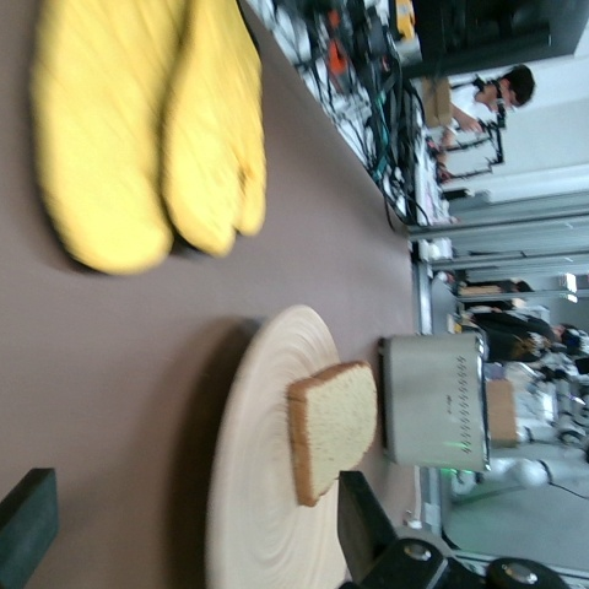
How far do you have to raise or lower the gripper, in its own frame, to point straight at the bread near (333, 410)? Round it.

3 inches down

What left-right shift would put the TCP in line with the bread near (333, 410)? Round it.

4 inches right

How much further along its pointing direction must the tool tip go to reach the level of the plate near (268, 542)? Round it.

8 inches

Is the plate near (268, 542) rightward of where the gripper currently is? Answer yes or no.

yes

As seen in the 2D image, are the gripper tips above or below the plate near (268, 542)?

above

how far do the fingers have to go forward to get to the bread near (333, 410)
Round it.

11 inches

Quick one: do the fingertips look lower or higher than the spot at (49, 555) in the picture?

higher

